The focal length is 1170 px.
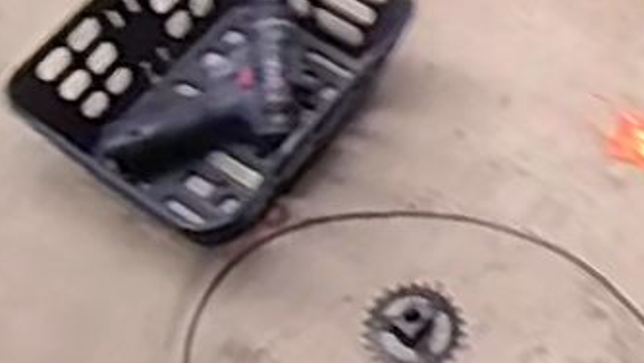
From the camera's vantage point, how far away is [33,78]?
110.9 cm

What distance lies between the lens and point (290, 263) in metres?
1.077

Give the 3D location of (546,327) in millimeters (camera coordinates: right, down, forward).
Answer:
(197, 128, 1022)

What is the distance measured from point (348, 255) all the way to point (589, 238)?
8.71 inches

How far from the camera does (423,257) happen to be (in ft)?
3.490

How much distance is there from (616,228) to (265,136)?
0.340 meters

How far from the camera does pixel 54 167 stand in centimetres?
114.4

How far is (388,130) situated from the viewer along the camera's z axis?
114.0cm

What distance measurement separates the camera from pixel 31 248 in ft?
3.644

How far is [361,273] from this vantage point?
1059 millimetres

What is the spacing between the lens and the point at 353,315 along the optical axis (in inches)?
40.99

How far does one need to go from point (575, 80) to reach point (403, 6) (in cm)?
21.4

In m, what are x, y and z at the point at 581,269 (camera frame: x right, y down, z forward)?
(0.234, 0.079, 1.048)

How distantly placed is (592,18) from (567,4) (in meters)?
0.032

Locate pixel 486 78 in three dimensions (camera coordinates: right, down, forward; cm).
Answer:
(16.8, -10.5, 118.4)

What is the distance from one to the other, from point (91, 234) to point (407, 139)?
313 millimetres

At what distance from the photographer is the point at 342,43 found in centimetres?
116.2
